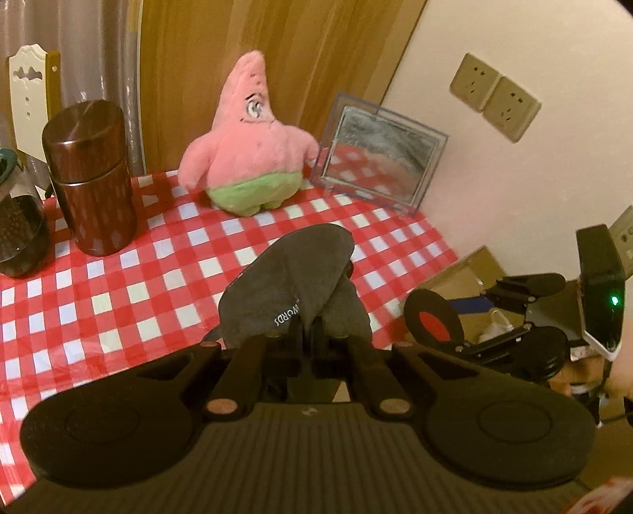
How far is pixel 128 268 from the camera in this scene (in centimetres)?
35.5

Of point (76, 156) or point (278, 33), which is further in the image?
point (278, 33)

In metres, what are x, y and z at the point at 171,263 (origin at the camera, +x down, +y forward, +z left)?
(0.017, 0.380, 0.191)

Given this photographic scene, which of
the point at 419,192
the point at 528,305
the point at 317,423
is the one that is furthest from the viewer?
the point at 419,192

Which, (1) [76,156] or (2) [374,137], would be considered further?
(2) [374,137]

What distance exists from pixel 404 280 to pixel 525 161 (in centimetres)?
29.8

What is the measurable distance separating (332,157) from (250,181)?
18.0 cm

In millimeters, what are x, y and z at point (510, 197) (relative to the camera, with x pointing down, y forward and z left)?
(-93, 423, -352)

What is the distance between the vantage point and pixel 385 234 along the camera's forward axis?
1.715 feet

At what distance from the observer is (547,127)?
1.059ft

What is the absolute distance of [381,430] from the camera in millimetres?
50

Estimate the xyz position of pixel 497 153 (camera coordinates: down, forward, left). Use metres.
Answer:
(-0.172, 0.422, -0.330)

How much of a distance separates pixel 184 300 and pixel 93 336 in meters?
0.14

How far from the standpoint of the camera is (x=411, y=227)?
1.820ft

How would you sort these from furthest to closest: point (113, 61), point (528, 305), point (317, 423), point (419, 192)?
1. point (113, 61)
2. point (419, 192)
3. point (528, 305)
4. point (317, 423)

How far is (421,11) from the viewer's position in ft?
1.39

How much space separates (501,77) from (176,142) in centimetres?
57.4

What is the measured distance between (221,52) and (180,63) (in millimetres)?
65

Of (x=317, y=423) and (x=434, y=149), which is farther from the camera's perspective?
(x=434, y=149)

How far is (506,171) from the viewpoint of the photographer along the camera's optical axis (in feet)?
1.36

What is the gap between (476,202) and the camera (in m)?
0.49

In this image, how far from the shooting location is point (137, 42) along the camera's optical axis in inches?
11.04

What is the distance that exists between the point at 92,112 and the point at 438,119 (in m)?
0.58
